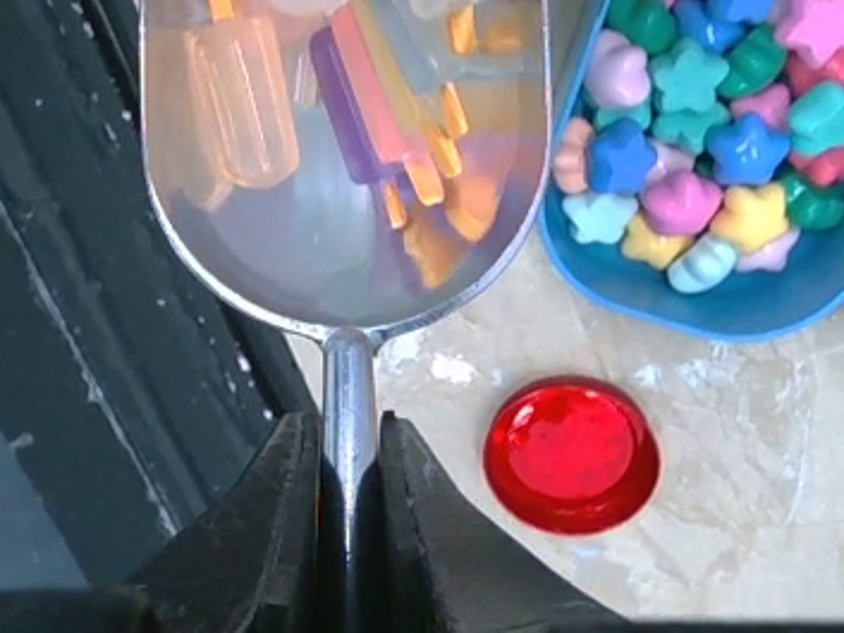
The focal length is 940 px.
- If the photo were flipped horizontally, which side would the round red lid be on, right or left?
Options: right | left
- left
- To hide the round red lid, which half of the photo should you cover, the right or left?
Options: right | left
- right
